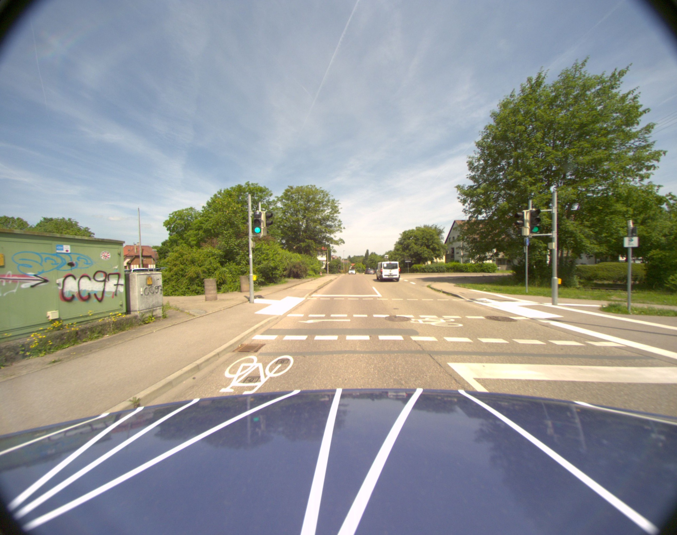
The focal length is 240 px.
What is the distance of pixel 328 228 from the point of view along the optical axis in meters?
41.5

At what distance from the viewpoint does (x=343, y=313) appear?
27.8 feet

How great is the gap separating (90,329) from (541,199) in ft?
70.4

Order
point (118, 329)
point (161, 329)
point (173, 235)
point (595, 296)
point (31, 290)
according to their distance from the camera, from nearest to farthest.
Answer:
point (31, 290) → point (118, 329) → point (161, 329) → point (595, 296) → point (173, 235)

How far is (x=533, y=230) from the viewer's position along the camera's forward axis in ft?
27.5

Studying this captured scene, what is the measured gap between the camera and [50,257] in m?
4.41

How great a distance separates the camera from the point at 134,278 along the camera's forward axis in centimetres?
619

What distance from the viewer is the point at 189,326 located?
6.24m

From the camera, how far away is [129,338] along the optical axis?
17.9 ft

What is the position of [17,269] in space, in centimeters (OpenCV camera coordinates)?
(-542, -2, 399)

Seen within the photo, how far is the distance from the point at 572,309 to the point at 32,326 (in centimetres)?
1418

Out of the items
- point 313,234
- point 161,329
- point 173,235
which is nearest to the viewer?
point 161,329

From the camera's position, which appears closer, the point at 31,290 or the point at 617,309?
the point at 31,290

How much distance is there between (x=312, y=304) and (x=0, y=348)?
7.87 metres

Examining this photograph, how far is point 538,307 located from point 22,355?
13.5m

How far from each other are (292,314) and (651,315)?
11030 mm

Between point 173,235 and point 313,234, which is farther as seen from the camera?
point 173,235

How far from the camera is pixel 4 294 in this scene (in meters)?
3.84

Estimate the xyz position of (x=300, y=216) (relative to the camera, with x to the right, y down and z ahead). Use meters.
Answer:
(-6.61, -9.03, 40.02)

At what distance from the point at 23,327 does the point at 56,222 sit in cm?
8517

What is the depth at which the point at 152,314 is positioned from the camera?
661 cm

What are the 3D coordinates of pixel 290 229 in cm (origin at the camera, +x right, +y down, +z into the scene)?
(-941, -773, 4518)

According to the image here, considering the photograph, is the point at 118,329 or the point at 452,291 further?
the point at 452,291
